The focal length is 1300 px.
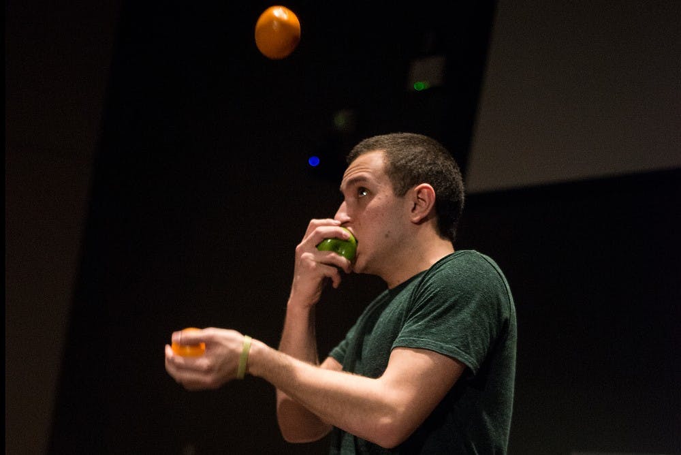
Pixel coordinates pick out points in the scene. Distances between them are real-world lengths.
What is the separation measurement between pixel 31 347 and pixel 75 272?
0.38 metres

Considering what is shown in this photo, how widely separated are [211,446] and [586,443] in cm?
199

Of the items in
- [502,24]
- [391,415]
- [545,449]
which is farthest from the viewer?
[502,24]

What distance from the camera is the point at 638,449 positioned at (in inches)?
154

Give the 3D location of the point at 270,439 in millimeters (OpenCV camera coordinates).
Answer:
(-304, 925, 5668)

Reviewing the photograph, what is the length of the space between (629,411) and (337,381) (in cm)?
169

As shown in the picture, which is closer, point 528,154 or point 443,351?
point 443,351

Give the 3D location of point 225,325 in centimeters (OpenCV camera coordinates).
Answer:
(-51, 43, 576)

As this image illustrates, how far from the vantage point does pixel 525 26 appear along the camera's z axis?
4969 millimetres

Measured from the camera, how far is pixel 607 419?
13.4 feet

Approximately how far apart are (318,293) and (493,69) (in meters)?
1.86

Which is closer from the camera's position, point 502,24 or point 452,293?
point 452,293

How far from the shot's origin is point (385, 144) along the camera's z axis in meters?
3.59

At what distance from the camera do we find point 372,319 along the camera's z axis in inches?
138

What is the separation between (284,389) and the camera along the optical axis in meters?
2.65

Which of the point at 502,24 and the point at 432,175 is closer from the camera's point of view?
the point at 432,175

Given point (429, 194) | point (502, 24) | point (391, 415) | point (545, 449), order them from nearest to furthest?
point (391, 415) → point (429, 194) → point (545, 449) → point (502, 24)

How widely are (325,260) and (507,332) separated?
0.63m

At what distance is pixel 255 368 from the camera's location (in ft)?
8.60

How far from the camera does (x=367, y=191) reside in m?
3.46

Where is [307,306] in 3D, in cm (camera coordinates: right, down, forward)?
(-9, 22, 363)

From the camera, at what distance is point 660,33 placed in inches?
165

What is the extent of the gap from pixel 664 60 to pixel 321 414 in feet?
6.79
